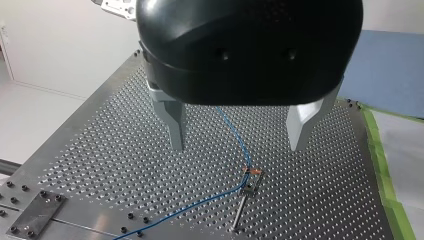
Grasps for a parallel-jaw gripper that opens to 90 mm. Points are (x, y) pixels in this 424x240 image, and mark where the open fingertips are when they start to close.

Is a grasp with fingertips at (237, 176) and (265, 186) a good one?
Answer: Yes

